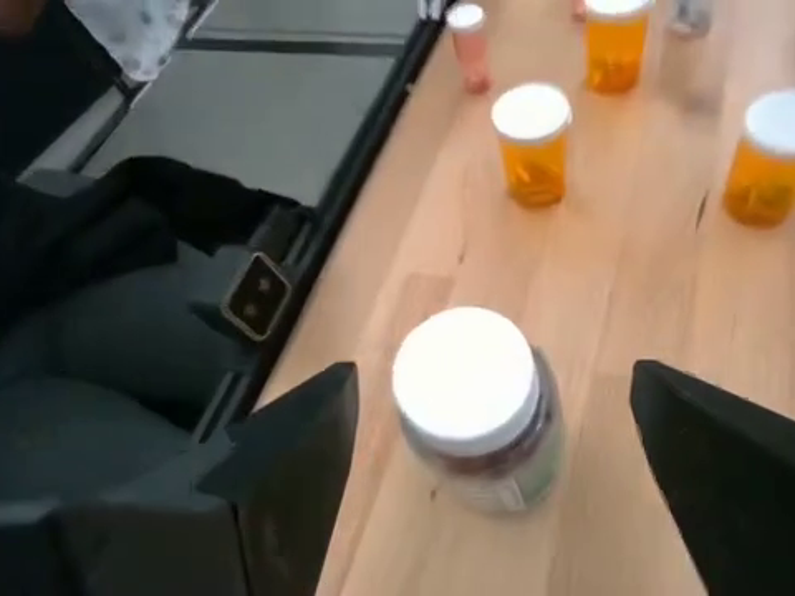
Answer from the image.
The vertical component of the large jar @ (474,406)'s offset from the gripper axis, in the wrist image, is four centimetres down.
From the viewpoint of this photo, the large jar @ (474,406) is seventeen centimetres away.
